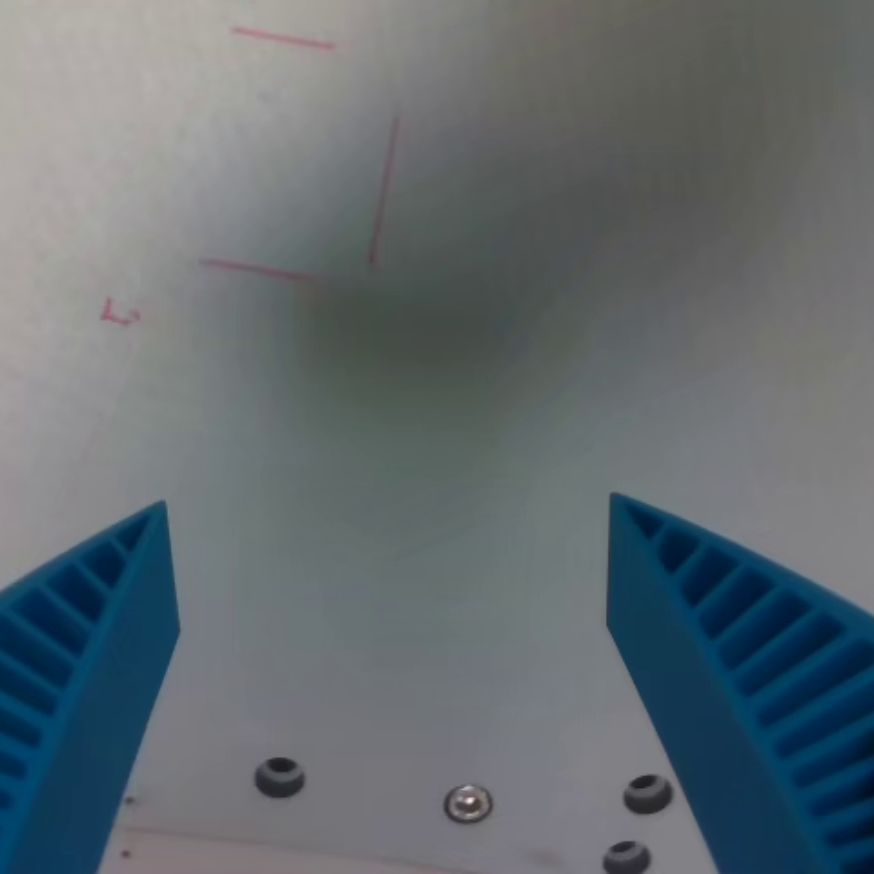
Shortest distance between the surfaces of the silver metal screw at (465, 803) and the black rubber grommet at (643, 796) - 4.8 cm
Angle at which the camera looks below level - 69°
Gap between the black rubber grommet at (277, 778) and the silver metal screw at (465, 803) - 5.1 cm
